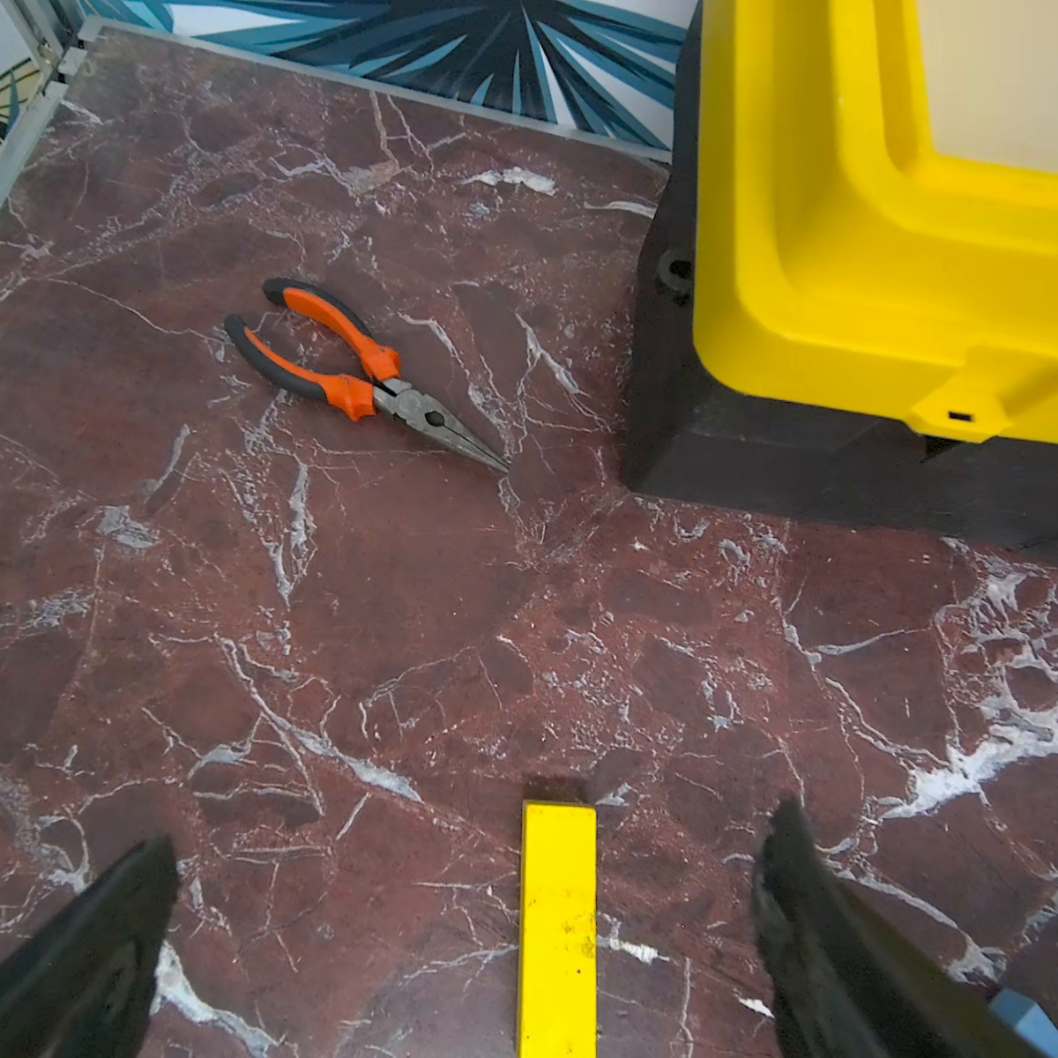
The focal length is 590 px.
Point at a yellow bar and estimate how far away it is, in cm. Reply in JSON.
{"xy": [559, 828], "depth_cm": 25.0}
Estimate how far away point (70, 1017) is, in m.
0.071
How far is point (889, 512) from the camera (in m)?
0.279
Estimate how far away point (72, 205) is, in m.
0.345
